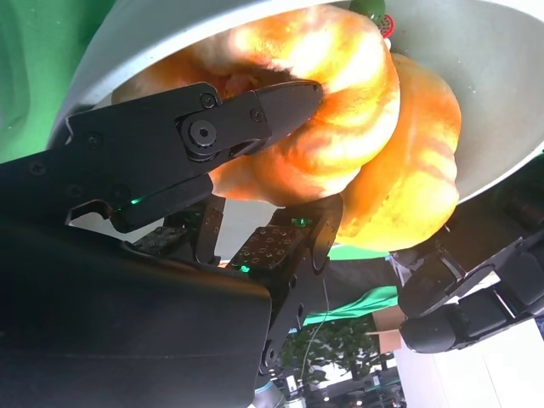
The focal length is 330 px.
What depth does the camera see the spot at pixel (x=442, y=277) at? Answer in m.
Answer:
Looks like 0.203 meters.
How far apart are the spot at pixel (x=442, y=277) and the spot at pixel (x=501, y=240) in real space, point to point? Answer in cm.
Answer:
Best guess: 4.0 centimeters.
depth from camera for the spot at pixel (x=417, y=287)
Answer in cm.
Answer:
21.2 centimeters.
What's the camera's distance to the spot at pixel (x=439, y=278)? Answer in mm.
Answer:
The depth is 204 millimeters.
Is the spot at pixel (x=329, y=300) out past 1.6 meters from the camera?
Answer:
No.
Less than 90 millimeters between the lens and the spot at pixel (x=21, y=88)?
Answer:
No.
